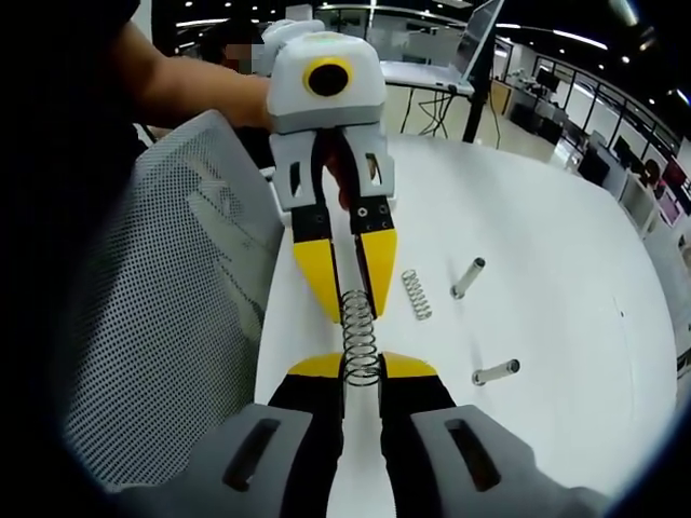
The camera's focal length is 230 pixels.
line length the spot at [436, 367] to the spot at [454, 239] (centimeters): 16.6
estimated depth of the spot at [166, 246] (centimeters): 14.2
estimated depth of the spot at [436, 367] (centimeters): 18.1
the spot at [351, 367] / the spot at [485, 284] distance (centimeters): 19.9
